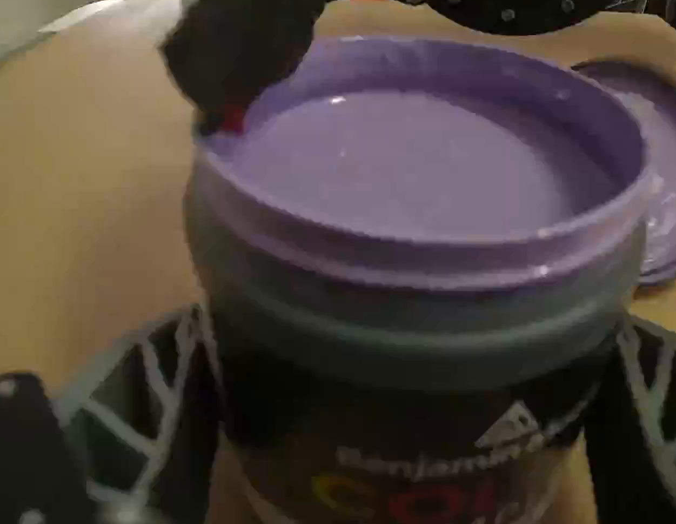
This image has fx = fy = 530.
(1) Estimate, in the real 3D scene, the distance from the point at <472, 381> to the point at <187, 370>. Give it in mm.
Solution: 48 mm
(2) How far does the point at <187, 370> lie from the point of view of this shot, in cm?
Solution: 9.1 cm
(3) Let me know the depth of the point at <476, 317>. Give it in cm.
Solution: 6.3 cm
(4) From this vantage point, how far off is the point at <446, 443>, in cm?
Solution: 7.4 cm
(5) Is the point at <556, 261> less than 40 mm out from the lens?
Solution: no
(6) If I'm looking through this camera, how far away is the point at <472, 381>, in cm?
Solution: 6.7 cm
